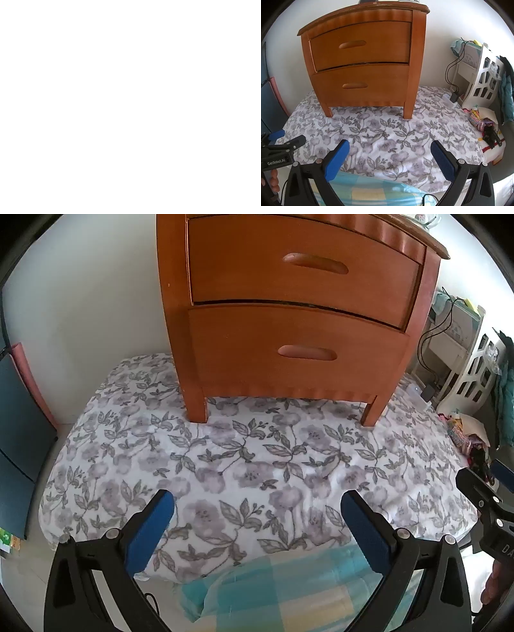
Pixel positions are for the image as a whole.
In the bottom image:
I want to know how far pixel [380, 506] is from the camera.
Close to 32.1 cm.
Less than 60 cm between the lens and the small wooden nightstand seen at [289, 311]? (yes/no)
Yes.
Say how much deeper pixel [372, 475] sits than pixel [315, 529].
Pixel [372, 475] is 6.3 cm farther back.
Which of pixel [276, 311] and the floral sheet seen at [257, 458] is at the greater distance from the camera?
The floral sheet seen at [257, 458], it's more distant.
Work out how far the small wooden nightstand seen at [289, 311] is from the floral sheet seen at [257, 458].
Around 27.3 cm, point to point.
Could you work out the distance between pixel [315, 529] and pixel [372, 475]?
That's roughly 17.8 cm.
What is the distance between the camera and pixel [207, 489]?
Looks like 34.1 cm.
